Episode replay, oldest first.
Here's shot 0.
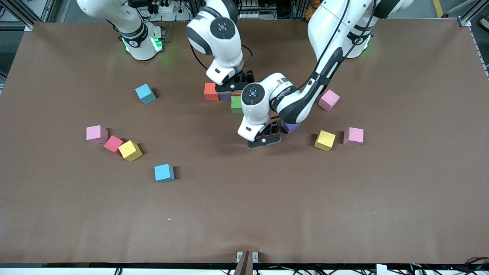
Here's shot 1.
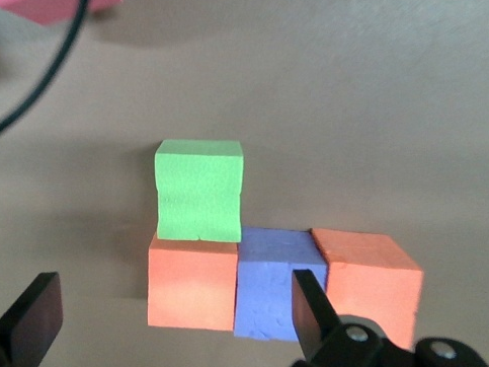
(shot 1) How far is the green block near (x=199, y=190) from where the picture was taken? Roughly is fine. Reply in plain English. The green block near (x=199, y=190) is at a depth of 26 centimetres.
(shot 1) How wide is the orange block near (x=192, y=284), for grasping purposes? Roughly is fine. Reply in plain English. To fit around the orange block near (x=192, y=284), the fingers should spread 6 centimetres.
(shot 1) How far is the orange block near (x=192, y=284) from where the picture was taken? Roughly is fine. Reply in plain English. The distance between the lens and the orange block near (x=192, y=284) is 27 centimetres.
